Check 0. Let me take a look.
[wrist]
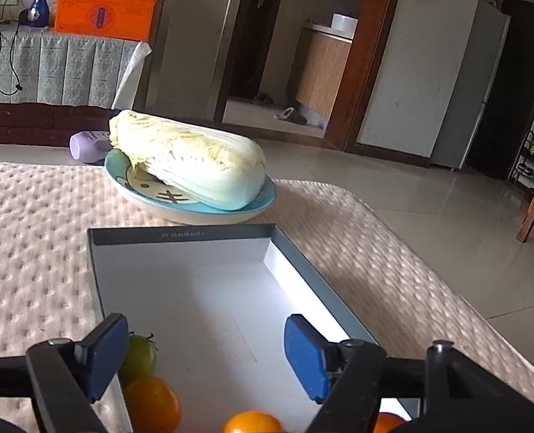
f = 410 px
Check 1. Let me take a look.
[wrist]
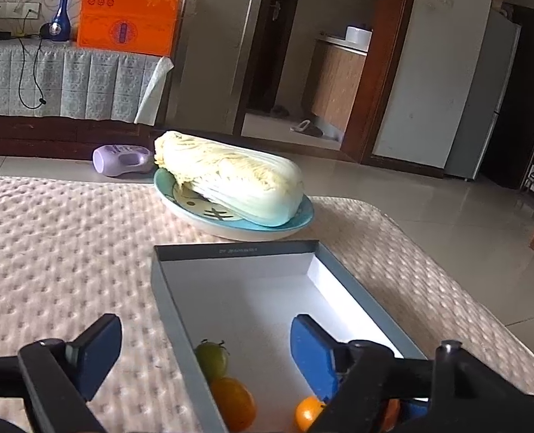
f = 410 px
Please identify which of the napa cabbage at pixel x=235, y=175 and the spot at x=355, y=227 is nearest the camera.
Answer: napa cabbage at pixel x=235, y=175
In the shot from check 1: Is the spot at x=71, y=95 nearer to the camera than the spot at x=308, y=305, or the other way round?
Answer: spot at x=308, y=305
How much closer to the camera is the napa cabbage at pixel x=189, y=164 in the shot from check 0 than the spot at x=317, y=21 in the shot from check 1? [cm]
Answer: 293.1
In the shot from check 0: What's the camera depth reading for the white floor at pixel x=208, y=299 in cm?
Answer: 32.1
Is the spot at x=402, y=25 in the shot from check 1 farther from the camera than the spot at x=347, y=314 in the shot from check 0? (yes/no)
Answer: Yes
